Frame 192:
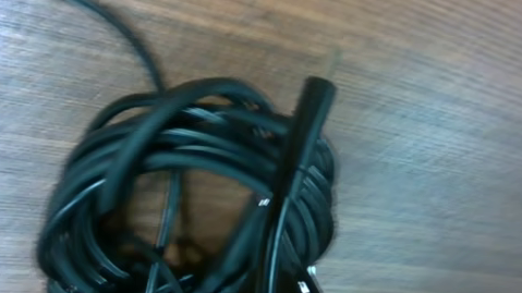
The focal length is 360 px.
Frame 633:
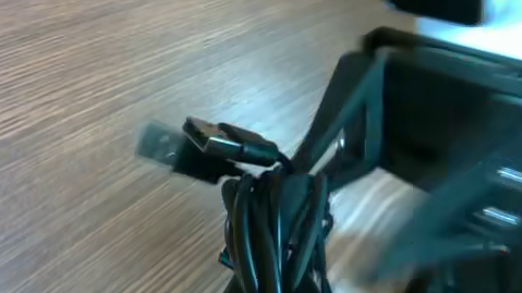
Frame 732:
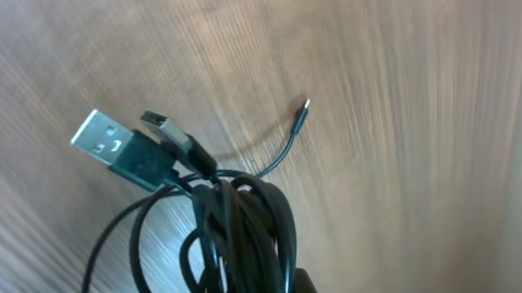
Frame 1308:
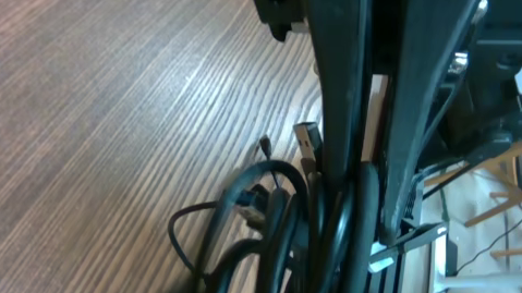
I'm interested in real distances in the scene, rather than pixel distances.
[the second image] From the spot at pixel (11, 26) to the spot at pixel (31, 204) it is 119 millimeters.
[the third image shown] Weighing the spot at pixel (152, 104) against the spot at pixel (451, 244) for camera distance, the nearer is the spot at pixel (152, 104).
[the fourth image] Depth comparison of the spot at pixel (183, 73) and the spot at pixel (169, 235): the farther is the spot at pixel (183, 73).
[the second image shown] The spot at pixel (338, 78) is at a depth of 155 millimeters.
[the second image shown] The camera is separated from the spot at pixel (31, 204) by 226 millimeters.
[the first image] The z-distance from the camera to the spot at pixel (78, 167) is 111 millimeters.
